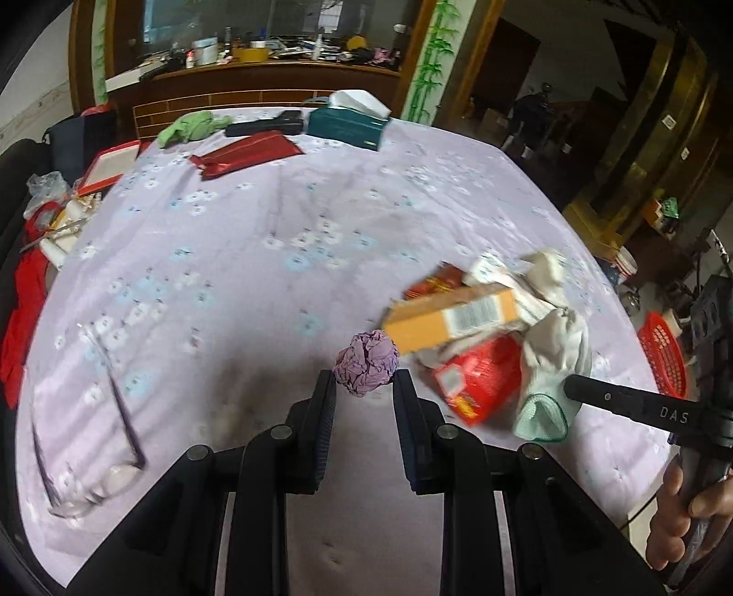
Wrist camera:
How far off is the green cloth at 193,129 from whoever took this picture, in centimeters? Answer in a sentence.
The range from the camera to the green cloth at 193,129 is 36.9 cm.
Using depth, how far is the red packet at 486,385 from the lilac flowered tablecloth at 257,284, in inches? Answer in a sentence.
The Euclidean distance from the red packet at 486,385 to the lilac flowered tablecloth at 257,284 measures 8.7 in.
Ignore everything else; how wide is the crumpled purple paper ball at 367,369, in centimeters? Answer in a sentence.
In reality, the crumpled purple paper ball at 367,369 is 3.0 cm wide.
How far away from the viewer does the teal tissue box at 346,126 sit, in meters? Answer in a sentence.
From the lens, the teal tissue box at 346,126 is about 0.432 m away.
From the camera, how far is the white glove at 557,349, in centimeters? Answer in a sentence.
The white glove at 557,349 sits 16.1 cm from the camera.
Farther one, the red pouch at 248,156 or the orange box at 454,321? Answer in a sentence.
Seen from the camera, of the red pouch at 248,156 and the orange box at 454,321 the further one is the red pouch.
